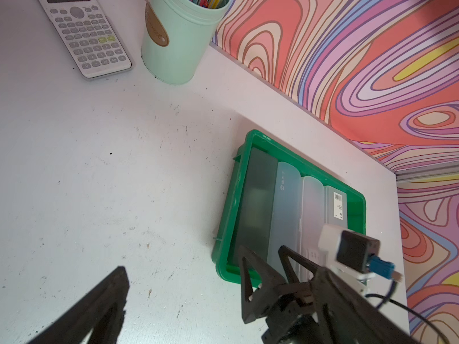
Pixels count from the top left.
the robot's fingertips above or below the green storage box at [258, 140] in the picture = below
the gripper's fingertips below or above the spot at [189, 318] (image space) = above
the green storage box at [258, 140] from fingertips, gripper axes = right: 2.9 inches; down: 1.4 inches; forward: 11.6 inches
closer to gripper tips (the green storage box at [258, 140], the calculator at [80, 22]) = the green storage box
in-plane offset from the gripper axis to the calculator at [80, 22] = left: 8.7 inches; up: 5.7 inches
